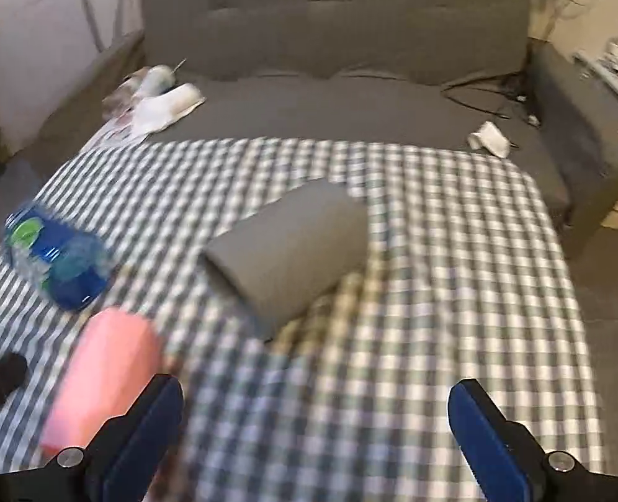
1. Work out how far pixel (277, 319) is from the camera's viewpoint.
22.2cm.
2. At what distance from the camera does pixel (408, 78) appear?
98.6cm.
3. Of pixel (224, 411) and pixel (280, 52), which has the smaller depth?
Pixel (224, 411).
